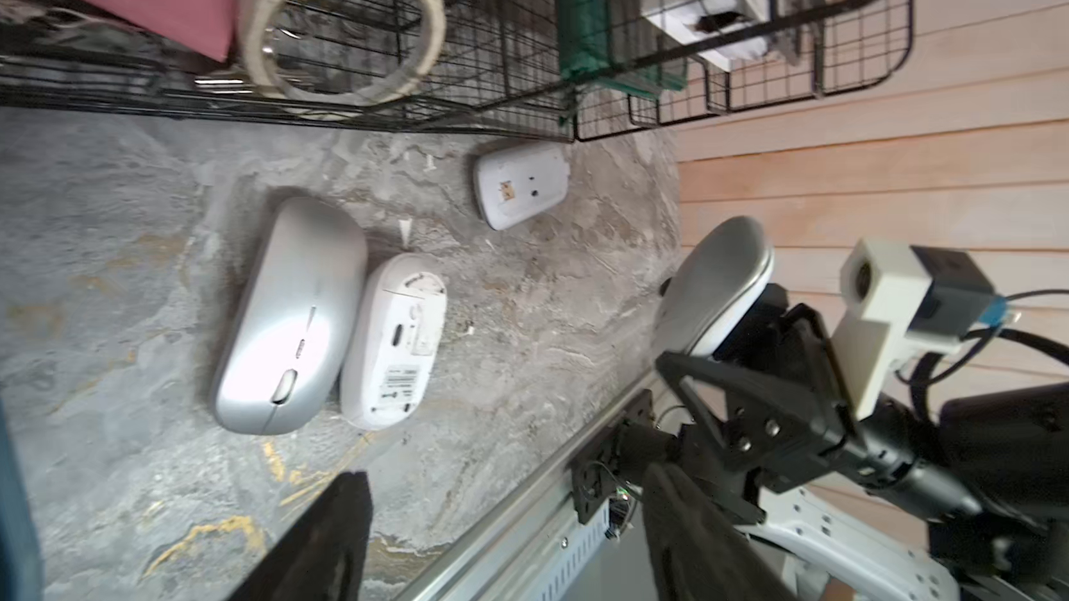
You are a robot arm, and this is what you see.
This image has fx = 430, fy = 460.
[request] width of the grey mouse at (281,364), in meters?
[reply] To fit around the grey mouse at (281,364), the fingers should spread 0.053 meters.
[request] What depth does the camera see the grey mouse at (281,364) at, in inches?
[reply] The range from the camera to the grey mouse at (281,364) is 8.0 inches.
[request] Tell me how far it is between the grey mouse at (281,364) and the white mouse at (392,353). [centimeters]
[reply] distance from the grey mouse at (281,364) to the white mouse at (392,353) is roughly 5.7 centimeters
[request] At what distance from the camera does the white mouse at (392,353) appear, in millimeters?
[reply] Relative to the camera, the white mouse at (392,353) sits at a depth of 241 millimeters.
